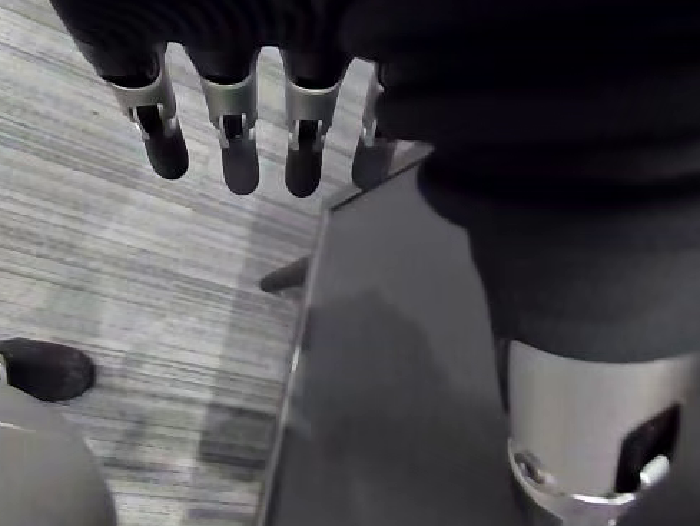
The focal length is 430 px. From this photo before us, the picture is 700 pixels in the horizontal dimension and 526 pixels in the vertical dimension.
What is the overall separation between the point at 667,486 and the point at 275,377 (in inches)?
22.55

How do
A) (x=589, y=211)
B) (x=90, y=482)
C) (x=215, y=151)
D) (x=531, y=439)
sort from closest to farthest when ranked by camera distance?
(x=589, y=211) → (x=531, y=439) → (x=90, y=482) → (x=215, y=151)

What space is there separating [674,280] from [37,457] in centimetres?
21.0

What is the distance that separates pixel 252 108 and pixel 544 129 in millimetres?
120

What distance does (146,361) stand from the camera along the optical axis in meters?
0.557

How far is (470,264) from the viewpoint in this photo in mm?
209

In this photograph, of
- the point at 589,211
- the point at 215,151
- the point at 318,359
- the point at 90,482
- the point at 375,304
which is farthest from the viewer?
the point at 215,151

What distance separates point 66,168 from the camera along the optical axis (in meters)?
0.536

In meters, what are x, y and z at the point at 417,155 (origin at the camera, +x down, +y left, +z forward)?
(-0.069, -0.042, 0.279)

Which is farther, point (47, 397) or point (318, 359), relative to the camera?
point (47, 397)

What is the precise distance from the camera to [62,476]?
6.61 inches

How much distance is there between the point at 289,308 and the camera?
2.191 feet

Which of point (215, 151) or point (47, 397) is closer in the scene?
point (47, 397)

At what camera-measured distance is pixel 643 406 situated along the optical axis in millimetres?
69

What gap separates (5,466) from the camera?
154mm

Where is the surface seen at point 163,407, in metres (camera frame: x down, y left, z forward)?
(0.189, 0.245, 0.561)

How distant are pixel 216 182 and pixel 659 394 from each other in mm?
626

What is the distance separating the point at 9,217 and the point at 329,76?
56.4cm

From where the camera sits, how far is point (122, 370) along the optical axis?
542 mm

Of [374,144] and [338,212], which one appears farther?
[338,212]

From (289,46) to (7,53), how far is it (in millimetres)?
658

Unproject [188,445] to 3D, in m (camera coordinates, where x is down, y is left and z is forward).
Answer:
(0.240, 0.215, 0.570)

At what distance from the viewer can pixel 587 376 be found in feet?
0.217
